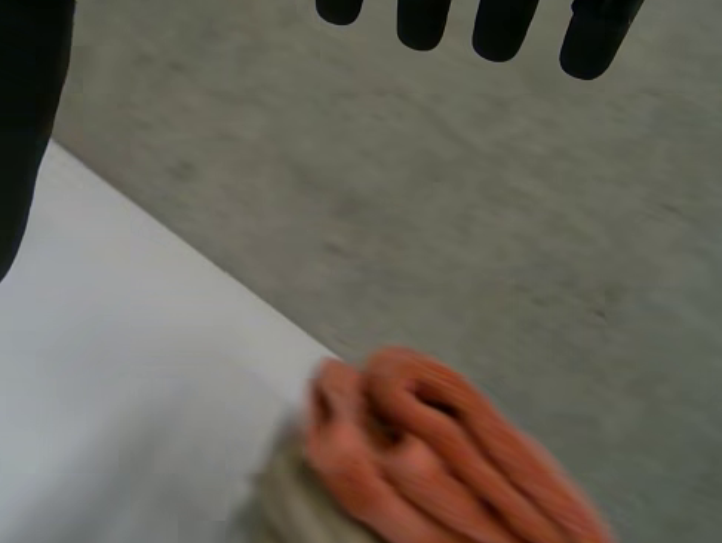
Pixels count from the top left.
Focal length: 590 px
Operator: What distance separates pixel (246,245) from the camera? No need to be exact. Reply in plain English.
Robot: The distance from the camera to pixel (246,245) is 72cm.
Operator: In the actual world, pixel (246,245) is how far from pixel (506,370)? No need to be exact. Reply in plain English.
Robot: distance from pixel (246,245) to pixel (506,370) is roughly 36cm
Operator: How far away from the viewer does pixel (506,370) sit? No need to be exact. Reply in plain English.
Robot: Pixel (506,370) is at a depth of 75cm.
Operator: i need the depth for pixel (700,134)
No need to be exact. Reply in plain English.
Robot: Measured from the camera, pixel (700,134) is 66cm away.
Operator: Estimate depth: pixel (633,66). No need to be exact. Reply in plain English.
Robot: From the look of it, pixel (633,66) is 65cm from the camera.
Operator: How much distance lies between pixel (574,417) and pixel (352,310), point to point? No need to be exact. Reply in plain English.
Robot: Taking depth into account, pixel (574,417) and pixel (352,310) are 31cm apart.
Operator: Is pixel (574,417) nearer than 150cm to the camera or not? Reply YES or NO.
Robot: YES
